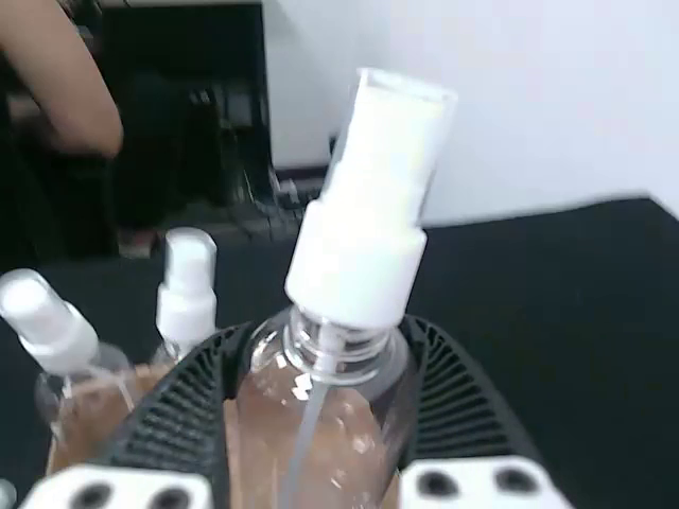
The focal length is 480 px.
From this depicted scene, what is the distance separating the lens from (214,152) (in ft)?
5.29

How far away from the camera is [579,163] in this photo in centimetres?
63.4

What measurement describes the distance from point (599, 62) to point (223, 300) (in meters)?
0.51

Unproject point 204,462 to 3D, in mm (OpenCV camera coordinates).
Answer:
(-23, 37, 85)

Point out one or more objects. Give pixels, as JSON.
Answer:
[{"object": "clear bottle", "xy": [330, 425]}]

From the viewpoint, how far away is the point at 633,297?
1.229 ft

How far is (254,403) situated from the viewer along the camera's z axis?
0.11 meters

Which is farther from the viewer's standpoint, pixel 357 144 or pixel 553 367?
pixel 553 367

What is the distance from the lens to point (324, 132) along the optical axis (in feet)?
5.56

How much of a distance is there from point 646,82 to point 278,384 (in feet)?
1.84

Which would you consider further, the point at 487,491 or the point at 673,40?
the point at 673,40

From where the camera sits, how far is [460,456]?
0.09 metres

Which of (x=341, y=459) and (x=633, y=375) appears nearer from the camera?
(x=341, y=459)

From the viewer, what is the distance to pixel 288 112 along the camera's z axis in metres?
1.64

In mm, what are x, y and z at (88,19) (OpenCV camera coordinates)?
(-674, -634, 1331)

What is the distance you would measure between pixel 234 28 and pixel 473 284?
1.34 meters

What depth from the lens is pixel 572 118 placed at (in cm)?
62.5

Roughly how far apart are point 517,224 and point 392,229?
38.8 centimetres
